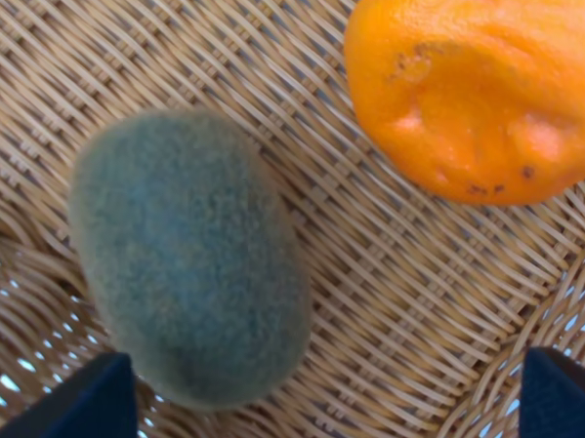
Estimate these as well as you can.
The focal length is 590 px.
Which direction, right or left, in the image should the orange located at <486, 91> be carried to place it onto the brown kiwi located at <188, 251>?
(A) left
(B) right
A
Sweeping the orange located at <486, 91> closer to the brown kiwi located at <188, 251>: fingers go on which side of the orange located at <486, 91>, right or left, in the camera view?
(A) left
(B) right
B
If the robot collected items in top-down order as shown in the photo, which of the orange located at <486, 91> or the brown kiwi located at <188, 251> would be collected later?
(A) the brown kiwi
(B) the orange
A
